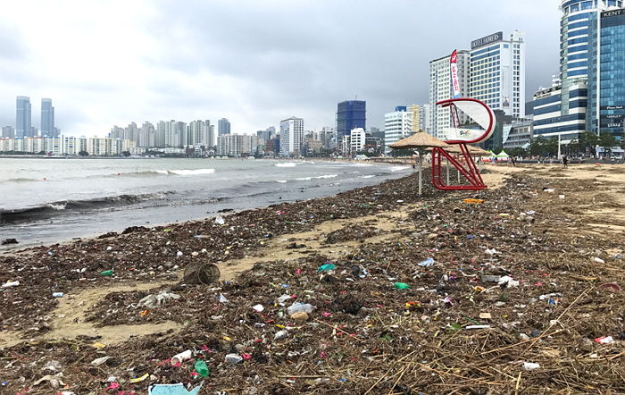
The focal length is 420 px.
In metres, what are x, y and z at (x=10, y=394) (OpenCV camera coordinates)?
(-2.17, 1.42, 3.05)

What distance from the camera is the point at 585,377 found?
111 inches

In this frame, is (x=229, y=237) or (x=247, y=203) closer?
(x=229, y=237)

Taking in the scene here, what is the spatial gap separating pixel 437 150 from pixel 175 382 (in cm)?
1526

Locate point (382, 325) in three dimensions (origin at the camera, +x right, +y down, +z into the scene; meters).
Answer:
(0.64, 1.17, 3.88)

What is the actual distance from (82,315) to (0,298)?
1.74 m

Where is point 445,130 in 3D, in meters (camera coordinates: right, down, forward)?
(5.18, -2.58, 16.47)

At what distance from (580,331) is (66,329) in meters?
4.95

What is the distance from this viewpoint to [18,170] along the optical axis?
174 ft

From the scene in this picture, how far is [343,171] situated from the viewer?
6556 centimetres

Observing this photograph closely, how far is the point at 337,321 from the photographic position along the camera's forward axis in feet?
13.4

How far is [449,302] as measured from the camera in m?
4.43

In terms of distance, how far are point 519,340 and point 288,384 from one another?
1918mm

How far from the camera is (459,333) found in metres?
3.62

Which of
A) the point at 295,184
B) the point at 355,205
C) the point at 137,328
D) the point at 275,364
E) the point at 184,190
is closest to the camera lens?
the point at 275,364

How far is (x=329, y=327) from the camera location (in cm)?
394

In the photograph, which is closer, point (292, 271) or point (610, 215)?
point (292, 271)

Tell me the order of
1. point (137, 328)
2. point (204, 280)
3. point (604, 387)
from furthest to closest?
point (204, 280), point (137, 328), point (604, 387)

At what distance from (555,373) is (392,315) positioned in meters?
1.50

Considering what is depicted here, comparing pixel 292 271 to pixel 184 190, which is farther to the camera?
pixel 184 190

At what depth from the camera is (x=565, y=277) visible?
509 centimetres

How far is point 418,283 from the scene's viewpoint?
521 cm

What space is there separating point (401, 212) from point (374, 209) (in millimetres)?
1474
